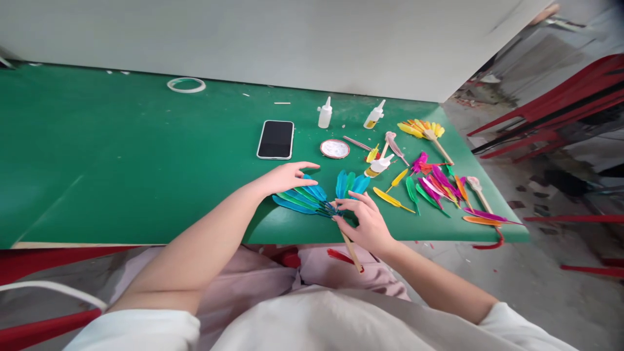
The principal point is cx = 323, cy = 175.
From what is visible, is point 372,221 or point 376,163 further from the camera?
point 376,163

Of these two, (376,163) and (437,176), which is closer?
(376,163)

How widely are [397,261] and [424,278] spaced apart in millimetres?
56

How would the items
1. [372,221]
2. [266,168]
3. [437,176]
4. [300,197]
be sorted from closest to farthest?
[372,221] < [300,197] < [266,168] < [437,176]

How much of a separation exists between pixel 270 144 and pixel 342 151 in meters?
0.173

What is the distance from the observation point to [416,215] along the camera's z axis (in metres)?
0.316

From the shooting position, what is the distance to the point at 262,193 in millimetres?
238

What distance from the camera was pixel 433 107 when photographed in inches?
21.63

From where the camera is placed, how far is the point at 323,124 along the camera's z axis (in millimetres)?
410

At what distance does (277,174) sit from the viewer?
255mm

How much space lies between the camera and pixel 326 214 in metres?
0.292

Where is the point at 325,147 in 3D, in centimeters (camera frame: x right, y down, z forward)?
(0.5, -9.4, 38.1)

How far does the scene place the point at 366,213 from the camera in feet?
0.770

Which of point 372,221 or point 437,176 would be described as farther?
point 437,176

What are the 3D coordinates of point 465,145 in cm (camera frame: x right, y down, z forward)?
(43.3, -12.3, 46.8)

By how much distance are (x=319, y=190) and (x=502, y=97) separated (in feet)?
9.920

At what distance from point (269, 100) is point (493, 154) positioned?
86.45 inches

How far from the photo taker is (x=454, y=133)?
495 millimetres

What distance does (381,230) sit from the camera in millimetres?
239

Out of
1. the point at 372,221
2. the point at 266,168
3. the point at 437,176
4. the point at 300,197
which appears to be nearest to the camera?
the point at 372,221

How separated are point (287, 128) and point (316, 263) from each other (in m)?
0.422

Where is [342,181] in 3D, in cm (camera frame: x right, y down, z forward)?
(3.9, 1.3, 32.0)

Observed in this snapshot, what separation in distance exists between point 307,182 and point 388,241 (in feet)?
0.612
